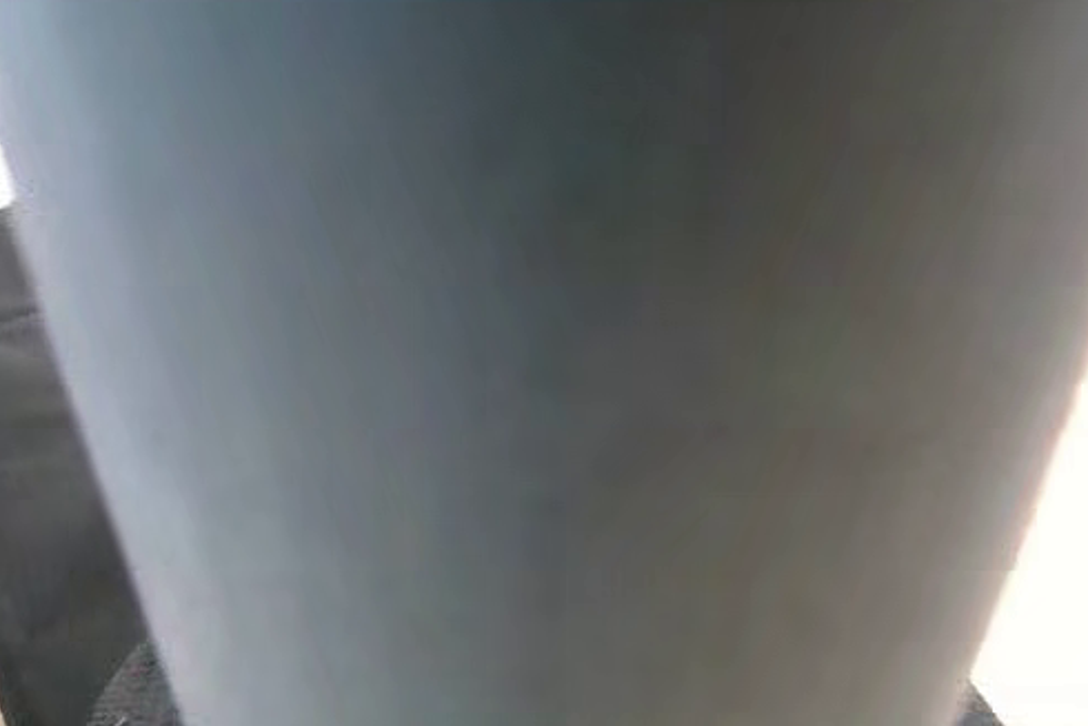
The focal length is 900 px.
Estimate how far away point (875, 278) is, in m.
0.047
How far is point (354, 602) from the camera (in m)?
0.056
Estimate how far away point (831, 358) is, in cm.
4.8
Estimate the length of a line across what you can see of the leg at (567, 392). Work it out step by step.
Actual size ~ 6.5 cm
Endpoints: (69, 392), (1073, 392)
Size in the image = 1073 - 69 = 1004 px
